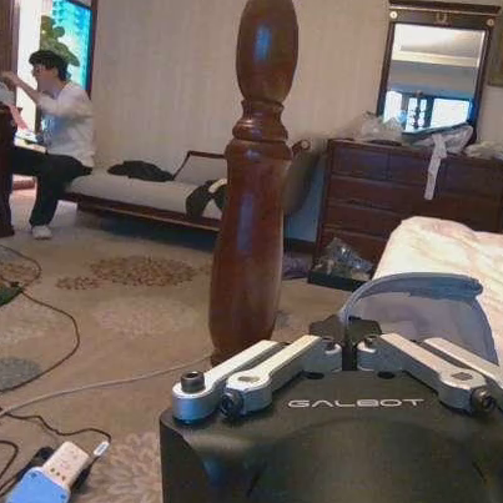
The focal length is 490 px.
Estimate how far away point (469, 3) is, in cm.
335.2
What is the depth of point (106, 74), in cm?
400.8
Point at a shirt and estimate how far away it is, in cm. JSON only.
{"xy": [69, 129], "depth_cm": 332.0}
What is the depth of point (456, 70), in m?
3.384
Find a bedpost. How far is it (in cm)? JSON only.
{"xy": [246, 265], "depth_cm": 65.2}
